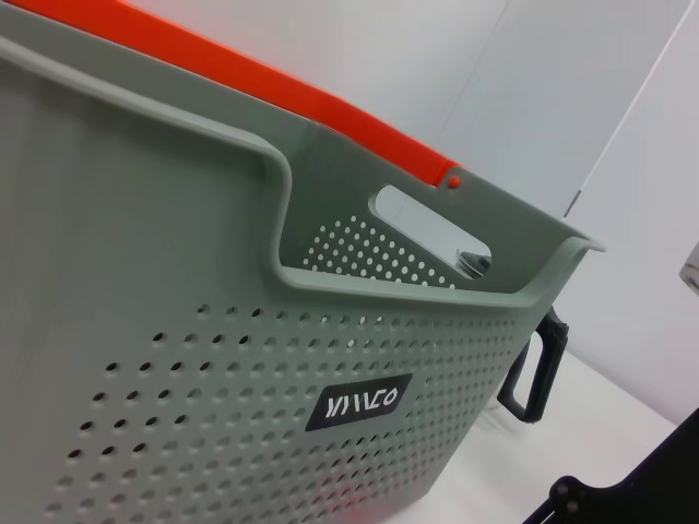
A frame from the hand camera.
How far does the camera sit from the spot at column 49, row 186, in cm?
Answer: It's roughly 14.7 cm from the lens.
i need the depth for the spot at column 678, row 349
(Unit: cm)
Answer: It's roughly 89.2 cm from the lens.
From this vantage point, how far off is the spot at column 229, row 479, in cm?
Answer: Estimated at 24.2 cm.
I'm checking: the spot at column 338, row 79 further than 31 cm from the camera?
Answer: yes
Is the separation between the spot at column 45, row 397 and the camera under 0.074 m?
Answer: no
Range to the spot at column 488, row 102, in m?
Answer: 0.686 m from the camera.
